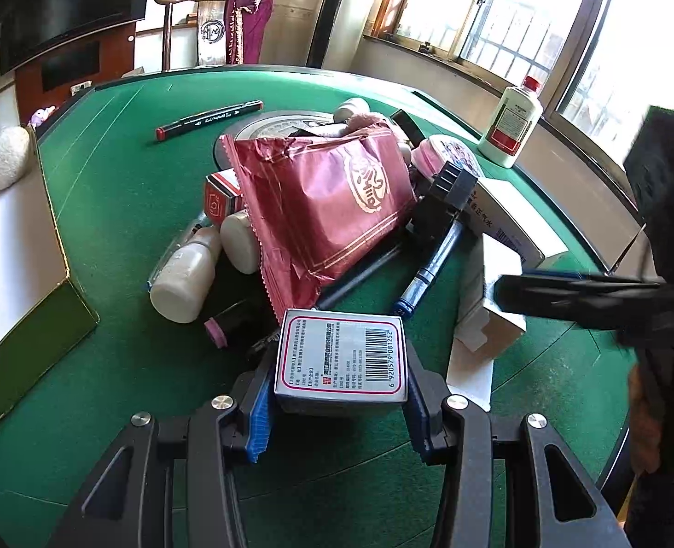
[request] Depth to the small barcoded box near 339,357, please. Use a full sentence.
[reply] From where the picture was taken, the small barcoded box near 339,357 is about 3.7 in away.
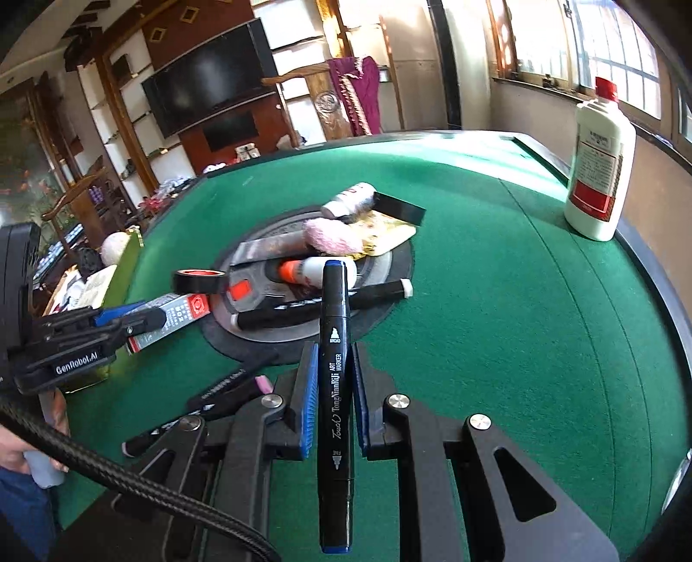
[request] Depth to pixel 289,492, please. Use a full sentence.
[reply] From where the picture was taken, pixel 289,492 is about 4.7 in away.
